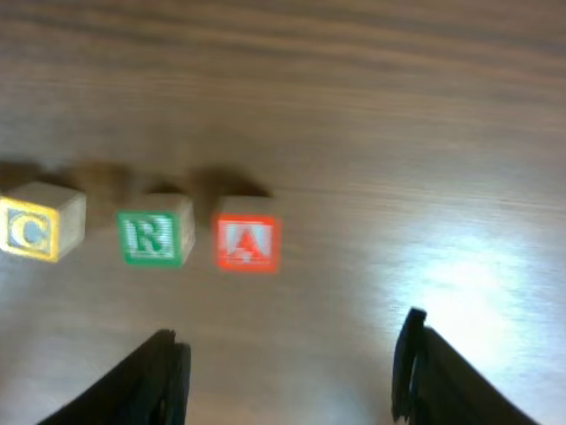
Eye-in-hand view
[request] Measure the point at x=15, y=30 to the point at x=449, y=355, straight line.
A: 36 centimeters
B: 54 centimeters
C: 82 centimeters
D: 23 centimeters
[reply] D
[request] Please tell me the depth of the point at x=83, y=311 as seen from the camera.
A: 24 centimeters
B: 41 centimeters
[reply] A
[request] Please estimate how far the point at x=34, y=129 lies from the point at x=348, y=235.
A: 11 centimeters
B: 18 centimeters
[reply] B
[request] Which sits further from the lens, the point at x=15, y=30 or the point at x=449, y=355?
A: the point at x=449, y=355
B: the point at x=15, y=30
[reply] B
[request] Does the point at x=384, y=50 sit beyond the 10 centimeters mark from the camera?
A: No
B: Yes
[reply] B
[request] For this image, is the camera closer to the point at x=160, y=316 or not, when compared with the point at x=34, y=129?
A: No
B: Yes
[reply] A
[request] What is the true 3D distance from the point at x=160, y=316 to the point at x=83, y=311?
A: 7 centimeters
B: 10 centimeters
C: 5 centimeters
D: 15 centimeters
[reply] C
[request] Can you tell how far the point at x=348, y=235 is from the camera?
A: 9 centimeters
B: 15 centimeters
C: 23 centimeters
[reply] C
